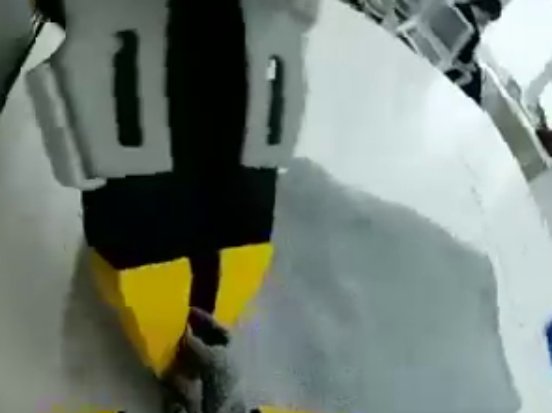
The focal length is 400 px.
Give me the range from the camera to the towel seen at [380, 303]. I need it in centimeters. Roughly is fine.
26 cm
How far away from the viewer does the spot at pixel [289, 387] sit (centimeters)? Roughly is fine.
18 cm
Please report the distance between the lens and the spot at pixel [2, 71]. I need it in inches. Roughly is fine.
7 in
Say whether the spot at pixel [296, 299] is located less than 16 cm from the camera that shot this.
no
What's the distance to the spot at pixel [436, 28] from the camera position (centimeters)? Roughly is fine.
259 cm
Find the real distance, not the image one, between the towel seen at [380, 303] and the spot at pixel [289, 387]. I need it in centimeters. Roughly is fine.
10 cm
